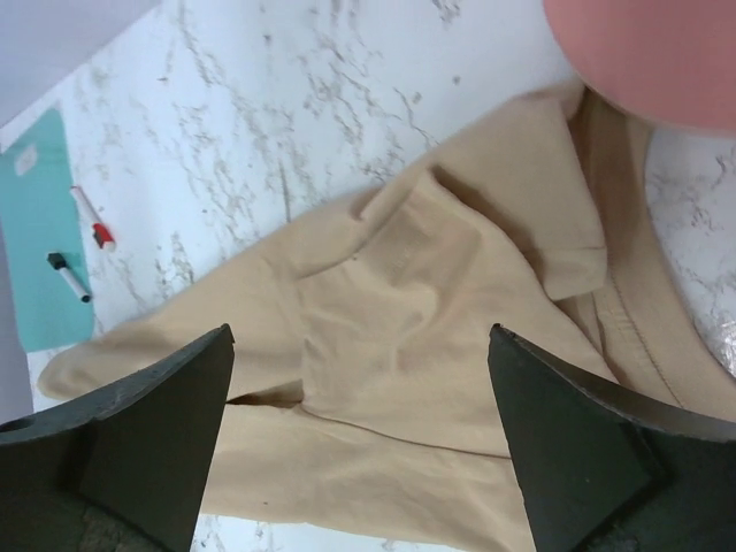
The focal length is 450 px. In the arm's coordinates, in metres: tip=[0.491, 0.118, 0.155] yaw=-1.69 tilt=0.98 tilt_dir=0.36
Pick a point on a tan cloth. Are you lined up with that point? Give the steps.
Tan cloth: pixel (361, 426)
Going straight down, the gripper lands at: (489, 306)
Error right in the image: about -0.094 m
Error up in the image: about -0.090 m
Image right, in the arm's axes = (cos(yaw), sin(yaw)) = (cos(-1.69), sin(-1.69)) = (-0.119, -0.993)
Image up, in the arm's axes = (-sin(yaw), cos(yaw)) = (0.993, -0.119)
Move = error right * image right + error up * image up = -0.094 * (-0.119, -0.993) + (-0.090) * (0.993, -0.119) = (-0.078, 0.104) m
Goal = tip + move = (0.491, 0.118) + (-0.078, 0.104) = (0.413, 0.222) m
Length of the move = sqrt((-0.078)^2 + 0.104^2) = 0.130 m
Lined up (within 0.02 m)? 0.130 >= 0.02, so no
